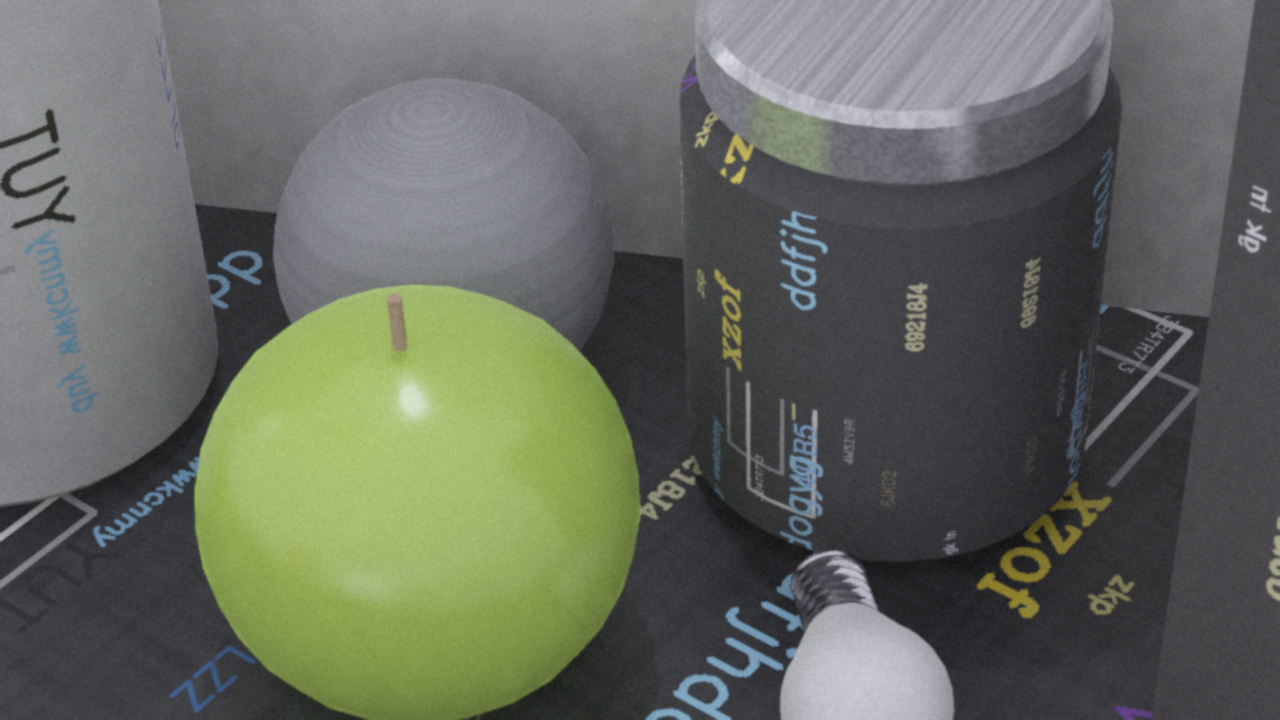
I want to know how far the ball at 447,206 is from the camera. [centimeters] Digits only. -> 47.3
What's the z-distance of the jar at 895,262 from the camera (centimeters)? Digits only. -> 42.9
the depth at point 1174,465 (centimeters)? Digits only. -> 50.0
